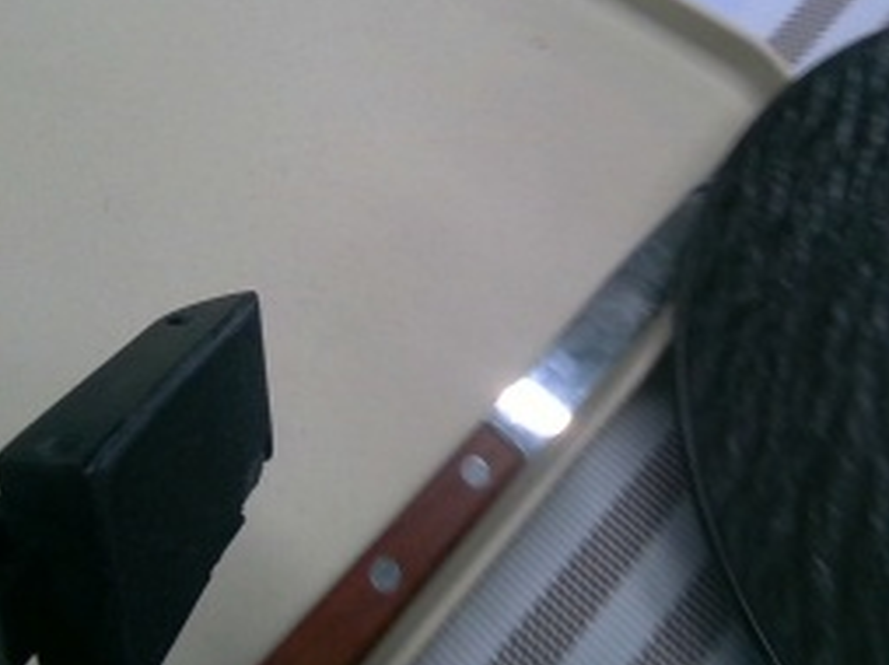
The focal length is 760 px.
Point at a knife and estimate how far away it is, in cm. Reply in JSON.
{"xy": [509, 449], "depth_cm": 17.2}
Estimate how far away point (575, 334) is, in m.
0.184
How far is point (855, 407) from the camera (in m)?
0.161
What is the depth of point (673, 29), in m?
0.217
